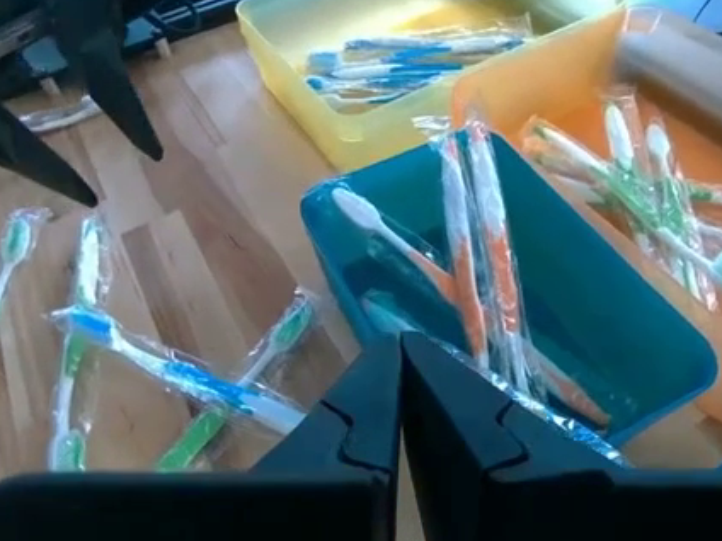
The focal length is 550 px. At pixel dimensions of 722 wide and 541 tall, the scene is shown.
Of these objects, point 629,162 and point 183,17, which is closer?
point 629,162

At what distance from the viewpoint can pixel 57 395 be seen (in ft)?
1.011

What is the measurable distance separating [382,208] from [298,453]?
27.3 centimetres

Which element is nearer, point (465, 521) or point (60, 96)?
point (465, 521)

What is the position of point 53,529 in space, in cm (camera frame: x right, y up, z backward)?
(-2.0, -1.7, -3.5)

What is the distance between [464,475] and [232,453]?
0.798ft

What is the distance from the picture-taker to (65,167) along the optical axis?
229 mm

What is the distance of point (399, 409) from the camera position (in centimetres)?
7.8

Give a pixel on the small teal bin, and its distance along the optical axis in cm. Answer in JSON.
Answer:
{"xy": [545, 318], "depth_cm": 30.7}

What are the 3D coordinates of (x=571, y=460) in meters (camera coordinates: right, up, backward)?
(0.022, -0.020, -0.059)

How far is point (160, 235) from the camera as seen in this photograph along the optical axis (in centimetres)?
37.8

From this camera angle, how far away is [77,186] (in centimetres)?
23.2

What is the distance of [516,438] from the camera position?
65 mm

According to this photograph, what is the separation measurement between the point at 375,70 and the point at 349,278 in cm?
21.3

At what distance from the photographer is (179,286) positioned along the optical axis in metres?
0.351

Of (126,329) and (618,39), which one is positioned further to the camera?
(618,39)

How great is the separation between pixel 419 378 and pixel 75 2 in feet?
0.775

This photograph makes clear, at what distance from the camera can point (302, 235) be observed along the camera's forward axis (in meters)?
0.370
